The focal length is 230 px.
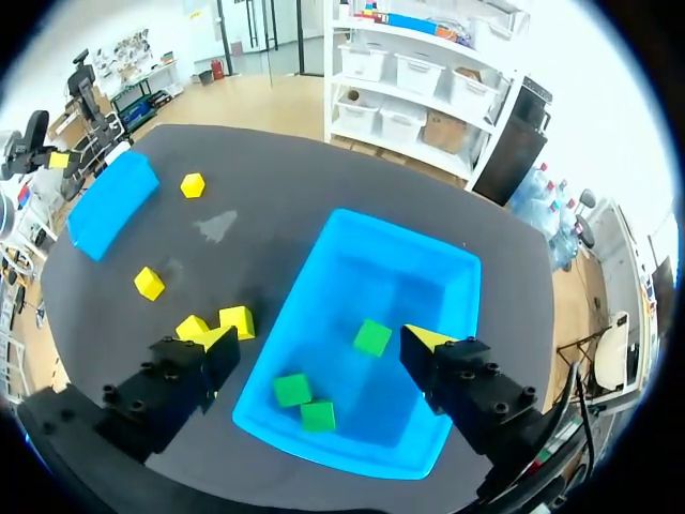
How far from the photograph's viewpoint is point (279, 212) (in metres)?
0.323

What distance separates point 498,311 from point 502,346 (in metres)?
0.051

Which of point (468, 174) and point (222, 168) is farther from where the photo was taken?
point (468, 174)

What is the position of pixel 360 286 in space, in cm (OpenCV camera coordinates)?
(3.6, 4.2, 25.8)

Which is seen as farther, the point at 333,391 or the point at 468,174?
the point at 468,174

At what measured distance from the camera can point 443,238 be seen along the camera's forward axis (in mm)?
302

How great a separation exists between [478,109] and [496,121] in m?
0.136

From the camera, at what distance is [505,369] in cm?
19.9

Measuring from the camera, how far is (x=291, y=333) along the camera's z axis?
0.212 m

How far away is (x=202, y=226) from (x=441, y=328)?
0.358 m

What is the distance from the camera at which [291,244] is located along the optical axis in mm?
295

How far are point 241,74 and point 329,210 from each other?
418.3 centimetres

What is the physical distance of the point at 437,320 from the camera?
233 millimetres

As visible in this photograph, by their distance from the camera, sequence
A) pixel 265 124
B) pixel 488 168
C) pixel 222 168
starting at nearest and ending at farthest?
pixel 222 168, pixel 488 168, pixel 265 124

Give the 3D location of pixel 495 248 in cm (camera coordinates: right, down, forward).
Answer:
(26.7, -0.2, 29.3)

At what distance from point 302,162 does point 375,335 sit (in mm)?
315

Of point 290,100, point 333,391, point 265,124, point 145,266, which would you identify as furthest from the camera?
point 290,100

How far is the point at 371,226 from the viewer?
0.733 ft

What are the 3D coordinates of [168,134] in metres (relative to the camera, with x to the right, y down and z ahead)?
(-0.484, -0.350, 0.488)

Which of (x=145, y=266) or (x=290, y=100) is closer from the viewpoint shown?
(x=145, y=266)

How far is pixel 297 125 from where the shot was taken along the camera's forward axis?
1.765m

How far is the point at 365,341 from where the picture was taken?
0.197 m

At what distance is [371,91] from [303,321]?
1.472 meters
